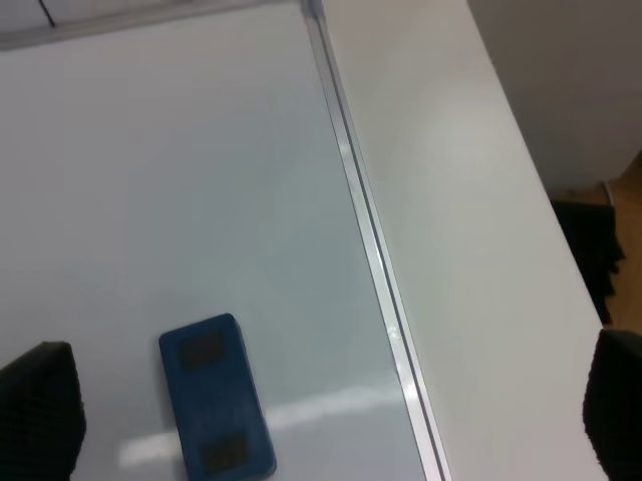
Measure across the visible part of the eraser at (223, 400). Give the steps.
Real size ≈ 5.5 cm
Endpoints: (173, 412), (255, 394)
Apparent size = √((255 - 173)² + (412 - 394)²) = 84 px
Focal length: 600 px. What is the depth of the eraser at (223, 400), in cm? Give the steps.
Depth = focal length · real size / apparent size = 600 · 5.5 / 84 = 39.3 cm
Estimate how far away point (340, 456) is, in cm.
41.2
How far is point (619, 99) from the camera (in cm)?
88.4
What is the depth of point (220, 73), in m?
0.552
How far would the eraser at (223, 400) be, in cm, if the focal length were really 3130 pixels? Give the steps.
Depth = focal length · real size / apparent size = 3130 · 5.5 / 84 = 204.9 cm
